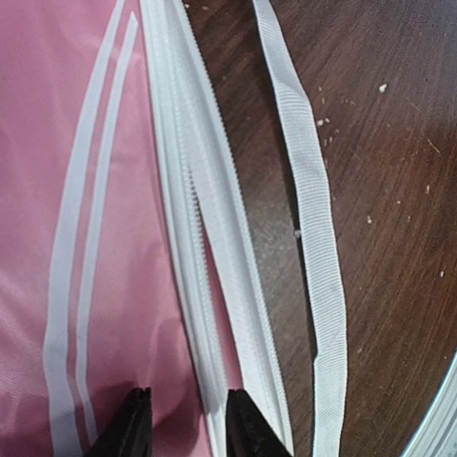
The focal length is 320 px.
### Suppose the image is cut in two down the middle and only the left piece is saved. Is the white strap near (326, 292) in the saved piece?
no

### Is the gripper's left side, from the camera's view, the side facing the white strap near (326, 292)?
no

